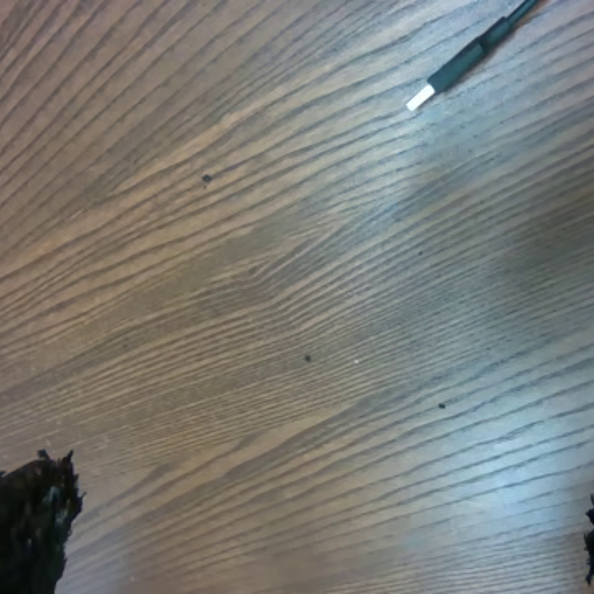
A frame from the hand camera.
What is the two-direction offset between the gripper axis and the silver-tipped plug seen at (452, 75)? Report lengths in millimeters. right: 46 mm / up: 62 mm
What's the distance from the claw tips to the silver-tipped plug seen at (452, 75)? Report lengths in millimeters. 187 mm
